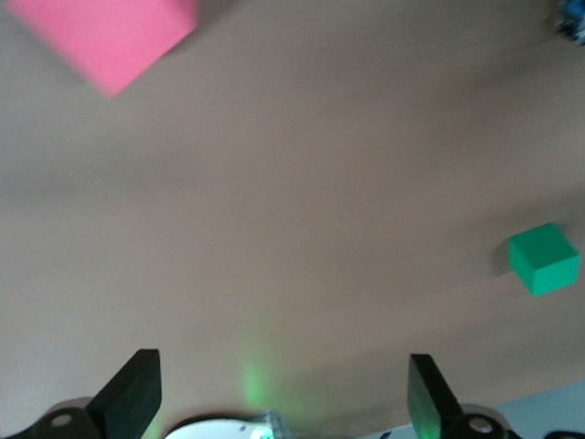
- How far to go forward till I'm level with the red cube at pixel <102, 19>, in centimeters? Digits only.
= 5.2
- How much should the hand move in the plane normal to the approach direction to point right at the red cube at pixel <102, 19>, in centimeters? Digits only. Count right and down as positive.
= -9.1, -15.4
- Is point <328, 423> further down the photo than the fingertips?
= yes
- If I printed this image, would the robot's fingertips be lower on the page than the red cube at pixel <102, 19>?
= yes
